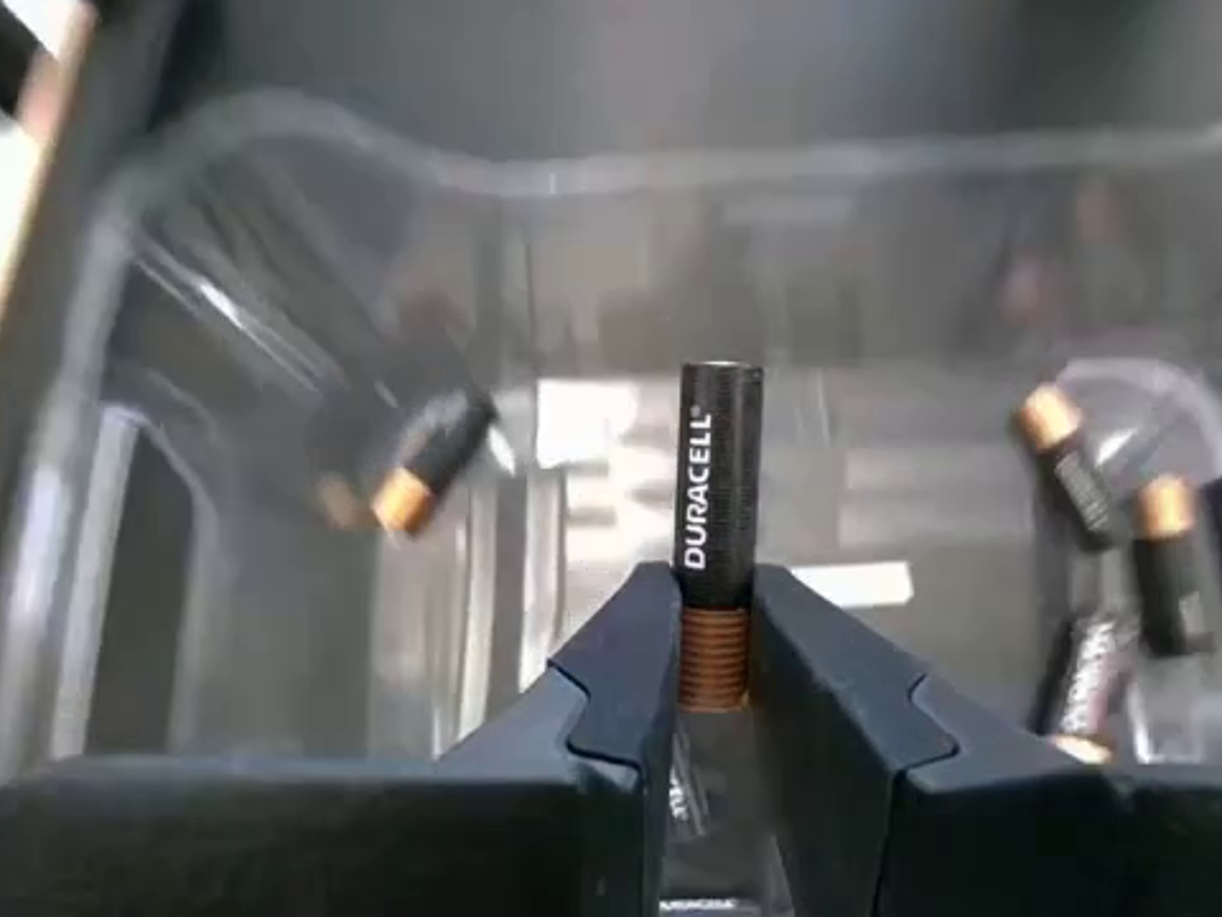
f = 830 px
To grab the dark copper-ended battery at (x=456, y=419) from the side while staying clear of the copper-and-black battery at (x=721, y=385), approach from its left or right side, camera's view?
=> left
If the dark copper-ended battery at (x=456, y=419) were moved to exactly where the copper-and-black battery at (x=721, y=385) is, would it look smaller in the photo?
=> no
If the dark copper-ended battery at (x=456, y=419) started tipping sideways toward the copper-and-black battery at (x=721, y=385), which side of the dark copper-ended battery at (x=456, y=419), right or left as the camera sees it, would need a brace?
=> right
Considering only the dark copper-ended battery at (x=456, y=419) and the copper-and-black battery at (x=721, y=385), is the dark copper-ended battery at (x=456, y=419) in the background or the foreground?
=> the background
